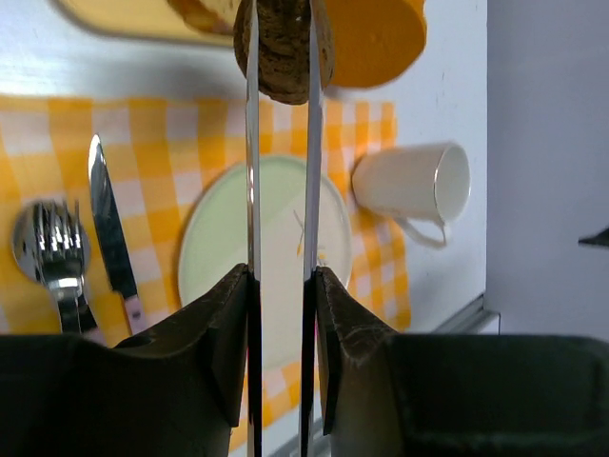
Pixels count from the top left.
Tell me if the point at (553,192) is farther away than the point at (197,159).

Yes

How far is the point at (473,276) from me, looking through this camera?

28 inches

The point at (608,266) to the point at (473,276), how far?

9 inches

If I'm looking through this camera, how far away is the point at (467,222)?

26 inches

what is distance of the point at (135,38) to the camera

11 inches

Estimate depth: the point at (141,113).

11 inches

Between the point at (467,222) and the point at (141,113), how far is it?

23 inches

What's the as-the-crow-flies distance from the point at (135,38) to the point at (553,192)?

29 inches

